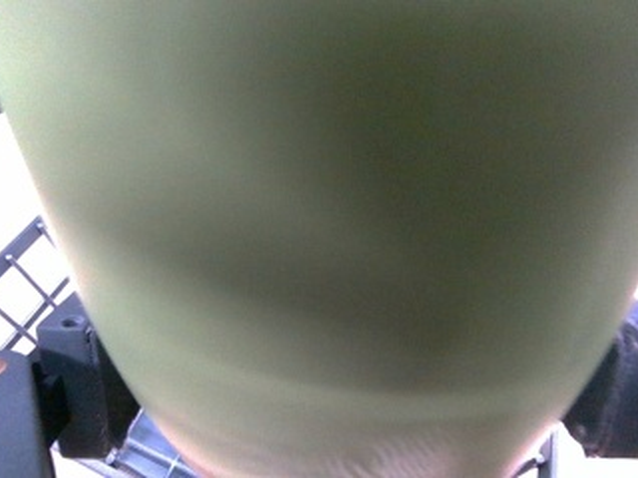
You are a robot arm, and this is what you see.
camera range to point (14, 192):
37 centimeters
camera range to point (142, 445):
21 centimeters
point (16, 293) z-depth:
30 centimeters
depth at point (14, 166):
39 centimeters
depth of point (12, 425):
5 centimeters
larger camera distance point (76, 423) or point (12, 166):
point (12, 166)
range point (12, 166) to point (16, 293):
16 centimeters
